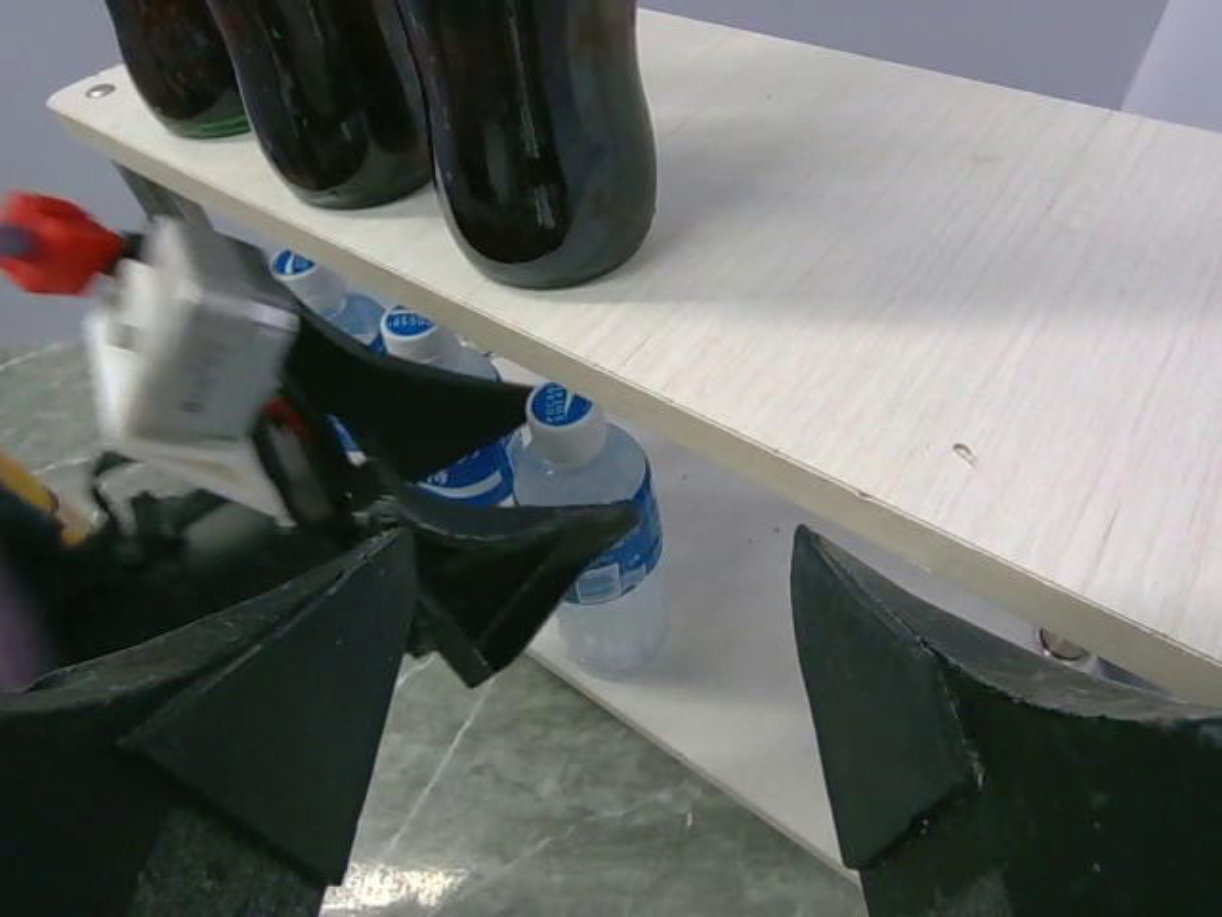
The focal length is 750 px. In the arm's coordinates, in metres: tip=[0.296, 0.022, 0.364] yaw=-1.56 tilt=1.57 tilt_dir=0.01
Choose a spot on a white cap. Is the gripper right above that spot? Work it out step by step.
White cap: pixel (566, 425)
Going straight down, the gripper lands at: (674, 893)
Error right in the image ≈ -0.026 m
Error up in the image ≈ 0.113 m
Image right, in the arm's axes = (cos(yaw), sin(yaw)) = (cos(-1.56), sin(-1.56)) = (0.011, -1.000)
Image up, in the arm's axes = (-sin(yaw), cos(yaw)) = (1.000, 0.011)
Move = error right × image right + error up × image up = -0.026 × (0.011, -1.000) + 0.113 × (1.000, 0.011) = (0.113, 0.027) m
Goal = tip + move = (0.296, 0.022) + (0.113, 0.027) = (0.409, 0.049) m
Distance to move = √(0.113² + 0.027²) = 0.116 m
Lined up (within 0.02 m)? 0.116 ≥ 0.02, so no
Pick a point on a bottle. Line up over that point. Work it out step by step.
Bottle: pixel (579, 459)
Going straight down, the gripper lands at: (674, 893)
Error right in the image ≈ -0.023 m
Error up in the image ≈ 0.112 m
Image right, in the arm's axes = (cos(yaw), sin(yaw)) = (cos(-1.56), sin(-1.56)) = (0.011, -1.000)
Image up, in the arm's axes = (-sin(yaw), cos(yaw)) = (1.000, 0.011)
Move = error right × image right + error up × image up = -0.023 × (0.011, -1.000) + 0.112 × (1.000, 0.011) = (0.112, 0.024) m
Goal = tip + move = (0.296, 0.022) + (0.112, 0.024) = (0.408, 0.046) m
Distance to move = √(0.112² + 0.024²) = 0.115 m
Lined up already (within 0.02 m)? 0.115 ≥ 0.02, so no
